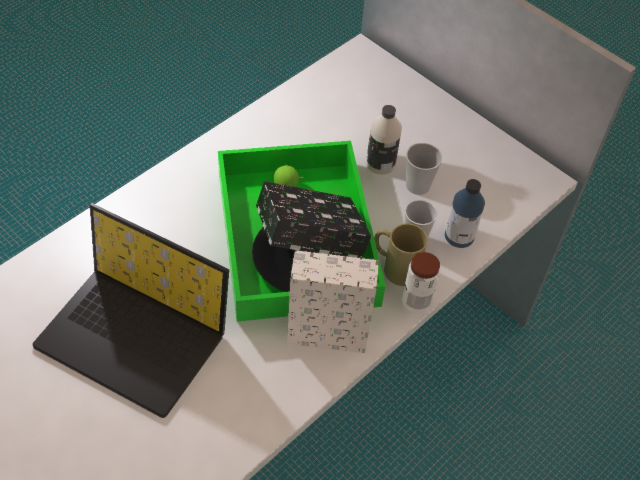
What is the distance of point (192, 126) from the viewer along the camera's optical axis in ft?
10.164

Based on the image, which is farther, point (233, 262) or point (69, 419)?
point (233, 262)

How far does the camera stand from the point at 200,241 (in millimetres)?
2023

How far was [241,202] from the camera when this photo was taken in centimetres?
209.0

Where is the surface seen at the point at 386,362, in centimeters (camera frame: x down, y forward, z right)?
(33.7, 259.7, 18.3)

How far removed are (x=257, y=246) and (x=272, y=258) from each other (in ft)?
0.134

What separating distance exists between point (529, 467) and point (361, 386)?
1.584ft

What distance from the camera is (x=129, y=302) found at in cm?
190.4

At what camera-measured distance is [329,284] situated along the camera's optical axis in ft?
5.580

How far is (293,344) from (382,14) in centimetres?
94.7

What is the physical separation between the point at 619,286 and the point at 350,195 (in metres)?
1.089

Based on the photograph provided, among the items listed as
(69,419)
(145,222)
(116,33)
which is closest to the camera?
(69,419)

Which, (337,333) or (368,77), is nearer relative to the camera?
(337,333)

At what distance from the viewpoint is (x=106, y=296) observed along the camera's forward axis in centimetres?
191.1

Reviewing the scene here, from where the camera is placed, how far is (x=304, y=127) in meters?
2.243

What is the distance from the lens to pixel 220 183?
2087 mm

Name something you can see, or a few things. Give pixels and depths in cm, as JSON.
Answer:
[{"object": "bottle", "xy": [384, 141], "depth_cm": 207.9}, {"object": "box", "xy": [312, 221], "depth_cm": 186.9}]

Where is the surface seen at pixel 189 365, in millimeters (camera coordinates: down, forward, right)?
(243, 1825, -253)
